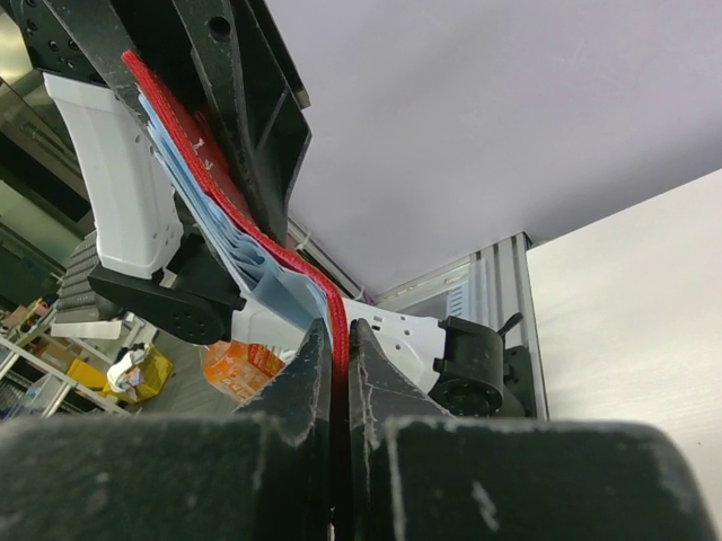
Compute the depth of the spot at pixel (x=692, y=386) in camera coordinates. A rough figure will do.
Answer:
around 44 cm
What's the camera's distance to the spot at pixel (x=186, y=326)? A rough figure will do.
Answer:
around 43 cm
How far into the scene is the spot at pixel (x=151, y=321), counting from the camera? A rough figure will do.
Answer:
around 44 cm
depth of the spot at pixel (x=126, y=159)
A rough figure will do.
Answer:
around 33 cm
When you look at this picture and think about how far things are from the camera, which would you say is nearer, the spot at pixel (x=339, y=122) or the spot at pixel (x=301, y=105)?
Answer:
the spot at pixel (x=301, y=105)
The spot at pixel (x=301, y=105) is how far from the spot at pixel (x=126, y=159)? A rough figure will do.
Answer:
around 17 cm
